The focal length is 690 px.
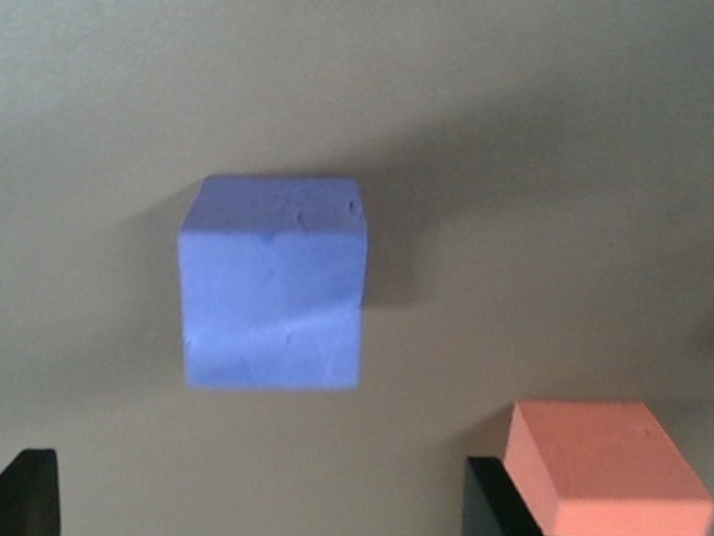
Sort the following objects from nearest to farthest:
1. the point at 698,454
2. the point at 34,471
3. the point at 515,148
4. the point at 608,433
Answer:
the point at 34,471 < the point at 515,148 < the point at 608,433 < the point at 698,454

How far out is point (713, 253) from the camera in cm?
30.0

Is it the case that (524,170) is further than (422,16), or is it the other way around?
(524,170)

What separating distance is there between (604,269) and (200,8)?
0.20m

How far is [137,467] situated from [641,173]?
258mm

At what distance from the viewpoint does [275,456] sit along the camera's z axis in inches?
12.90

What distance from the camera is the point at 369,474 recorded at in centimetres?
33.6

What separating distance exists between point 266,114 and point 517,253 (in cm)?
11.9

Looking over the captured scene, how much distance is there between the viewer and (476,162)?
0.902ft

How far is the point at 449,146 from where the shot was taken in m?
0.27

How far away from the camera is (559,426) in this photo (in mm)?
308

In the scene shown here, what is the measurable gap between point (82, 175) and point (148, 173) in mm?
26

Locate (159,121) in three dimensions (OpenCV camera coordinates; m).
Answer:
(-0.076, -0.056, 0.257)

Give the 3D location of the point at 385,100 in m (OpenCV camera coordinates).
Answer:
(0.011, -0.064, 0.262)

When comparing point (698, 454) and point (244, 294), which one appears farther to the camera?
point (698, 454)

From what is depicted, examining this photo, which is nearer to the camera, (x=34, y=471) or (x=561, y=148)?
(x=34, y=471)

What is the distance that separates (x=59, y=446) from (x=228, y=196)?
159 millimetres

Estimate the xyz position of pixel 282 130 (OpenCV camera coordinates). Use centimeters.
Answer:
(-2.9, -5.3, 26.3)

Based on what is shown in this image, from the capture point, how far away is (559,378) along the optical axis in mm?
321

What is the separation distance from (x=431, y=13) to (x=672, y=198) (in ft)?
0.41

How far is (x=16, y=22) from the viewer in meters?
0.24

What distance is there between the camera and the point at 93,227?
10.75 inches

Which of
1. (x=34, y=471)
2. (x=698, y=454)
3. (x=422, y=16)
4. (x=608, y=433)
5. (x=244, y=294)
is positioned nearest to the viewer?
(x=34, y=471)
